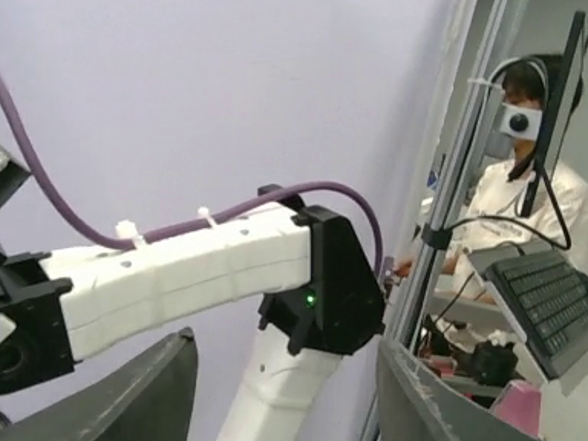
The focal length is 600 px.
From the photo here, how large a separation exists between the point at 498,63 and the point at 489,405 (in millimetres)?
883

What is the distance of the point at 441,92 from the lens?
34.01 inches

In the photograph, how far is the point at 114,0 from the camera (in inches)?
28.69

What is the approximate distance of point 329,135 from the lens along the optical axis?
82.9 centimetres

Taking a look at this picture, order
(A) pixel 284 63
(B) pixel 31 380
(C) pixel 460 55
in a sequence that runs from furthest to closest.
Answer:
(C) pixel 460 55
(A) pixel 284 63
(B) pixel 31 380

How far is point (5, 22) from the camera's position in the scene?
70.2 centimetres

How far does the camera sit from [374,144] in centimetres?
84.9

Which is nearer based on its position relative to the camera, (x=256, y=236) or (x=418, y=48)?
(x=256, y=236)

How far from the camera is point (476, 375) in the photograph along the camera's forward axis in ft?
4.685

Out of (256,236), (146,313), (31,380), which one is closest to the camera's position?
(31,380)

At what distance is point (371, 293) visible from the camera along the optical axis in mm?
475

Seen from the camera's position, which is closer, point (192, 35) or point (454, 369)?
point (192, 35)

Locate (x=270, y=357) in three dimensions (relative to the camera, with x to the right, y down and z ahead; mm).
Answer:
(-19, 112, 485)

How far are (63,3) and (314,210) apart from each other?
0.453 meters

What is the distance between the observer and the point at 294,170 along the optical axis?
2.712 feet

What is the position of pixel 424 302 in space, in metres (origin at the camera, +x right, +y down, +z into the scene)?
(0.177, 0.111, 0.804)

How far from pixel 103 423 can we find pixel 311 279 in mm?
366

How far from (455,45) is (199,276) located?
604 millimetres

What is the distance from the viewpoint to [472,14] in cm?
85.4

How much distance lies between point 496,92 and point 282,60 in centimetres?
27.0

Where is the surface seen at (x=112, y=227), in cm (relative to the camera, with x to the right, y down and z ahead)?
(-23.0, 1.0, 77.2)

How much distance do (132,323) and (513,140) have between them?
566mm

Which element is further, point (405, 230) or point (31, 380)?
point (405, 230)
